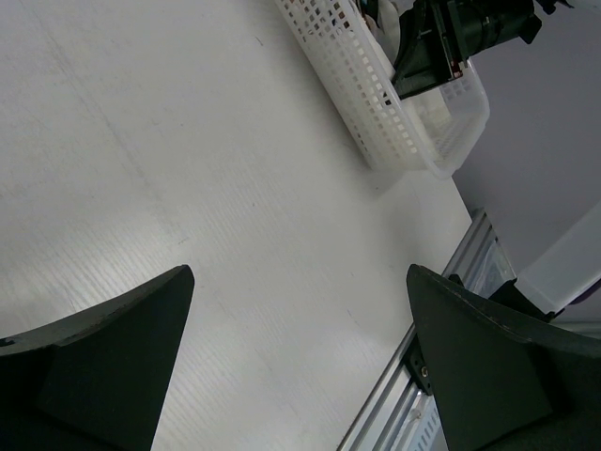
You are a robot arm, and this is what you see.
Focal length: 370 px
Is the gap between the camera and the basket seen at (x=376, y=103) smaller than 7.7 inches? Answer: No.
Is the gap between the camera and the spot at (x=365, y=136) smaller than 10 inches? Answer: No.
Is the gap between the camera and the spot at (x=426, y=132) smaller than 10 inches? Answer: No.
